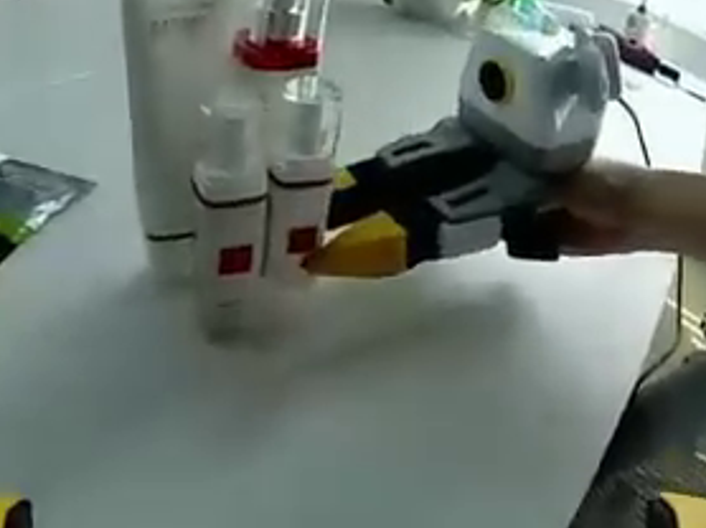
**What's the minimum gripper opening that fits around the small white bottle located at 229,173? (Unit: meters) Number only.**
0.029

